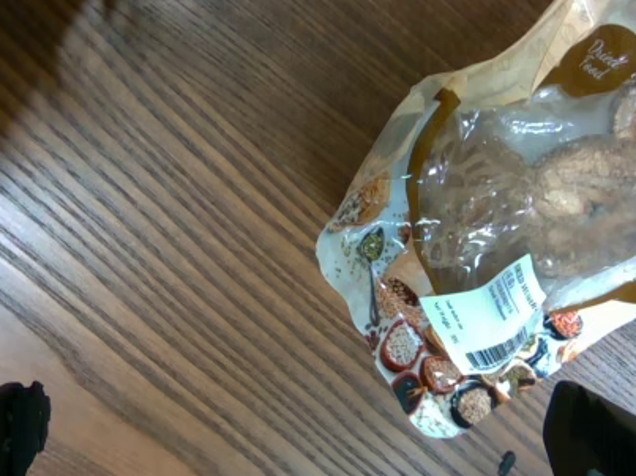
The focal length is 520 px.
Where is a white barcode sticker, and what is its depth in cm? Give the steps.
Pixel: (485, 317)
Edges: (443, 340), (544, 299)
Apparent span = sqrt((544 - 443)^2 + (340 - 299)^2) = 109 px
Physical span: about 3.7 cm
Distance = focal length * physical span / apparent span = 520 * 3.7 / 109 = 17.7 cm
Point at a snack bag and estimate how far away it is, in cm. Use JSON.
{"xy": [579, 166], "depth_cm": 15.4}
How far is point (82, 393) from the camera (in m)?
0.210
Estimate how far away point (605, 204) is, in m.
0.155
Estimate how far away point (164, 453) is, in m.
0.218
